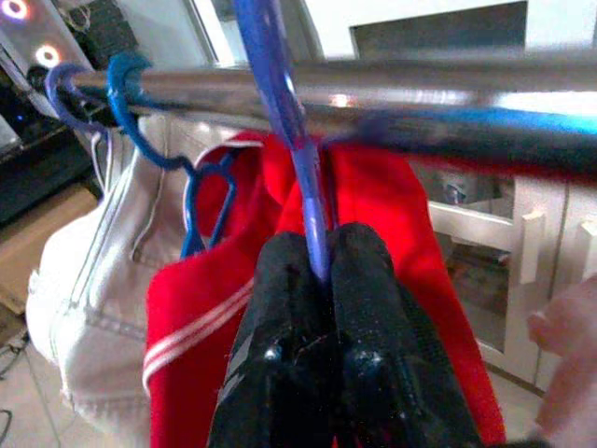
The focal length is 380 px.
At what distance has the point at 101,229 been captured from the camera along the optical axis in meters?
0.26

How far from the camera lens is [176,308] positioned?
0.446ft

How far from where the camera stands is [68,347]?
0.805 ft

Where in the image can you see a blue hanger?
[290, 104]

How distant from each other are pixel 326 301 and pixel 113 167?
0.812 feet

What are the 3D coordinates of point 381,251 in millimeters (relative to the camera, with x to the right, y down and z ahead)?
(17, 7, 80)

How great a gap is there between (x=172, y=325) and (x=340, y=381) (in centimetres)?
8.8

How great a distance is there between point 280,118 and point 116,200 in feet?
0.75

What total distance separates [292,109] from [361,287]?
0.117 ft

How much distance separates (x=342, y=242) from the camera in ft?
0.27

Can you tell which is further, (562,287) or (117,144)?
(562,287)

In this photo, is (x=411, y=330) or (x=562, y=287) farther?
(x=562, y=287)

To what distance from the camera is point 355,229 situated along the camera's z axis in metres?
0.09

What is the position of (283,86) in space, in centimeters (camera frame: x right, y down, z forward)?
(-0.3, -2.4, 6.8)

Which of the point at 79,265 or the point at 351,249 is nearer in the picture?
the point at 351,249

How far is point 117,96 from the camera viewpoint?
18.1cm

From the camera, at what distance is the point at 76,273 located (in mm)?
256

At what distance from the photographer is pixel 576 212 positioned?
494mm
